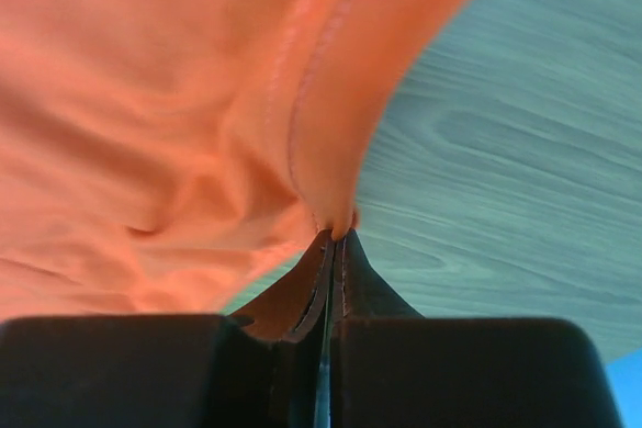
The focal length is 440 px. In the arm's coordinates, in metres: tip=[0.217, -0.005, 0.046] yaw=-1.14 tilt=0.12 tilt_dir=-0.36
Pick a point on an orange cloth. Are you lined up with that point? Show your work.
Orange cloth: pixel (203, 66)
Spot straight below the gripper: (334, 198)
Offset right in the image ≈ -0.035 m
Offset up in the image ≈ 0.055 m
Image right, in the arm's axes = (cos(yaw), sin(yaw)) = (cos(-1.14), sin(-1.14)) = (0.418, -0.909)
Image up, in the arm's axes = (-sin(yaw), cos(yaw)) = (0.909, 0.418)
Move = offset right * image right + offset up * image up = -0.035 * (0.418, -0.909) + 0.055 * (0.909, 0.418) = (0.035, 0.055) m
New position = tip + move = (0.217, -0.005) + (0.035, 0.055) = (0.252, 0.050) m
Distance to move = sqrt(0.035^2 + 0.055^2) = 0.065 m
Lined up (within 0.02 m)? 0.065 >= 0.02, so no
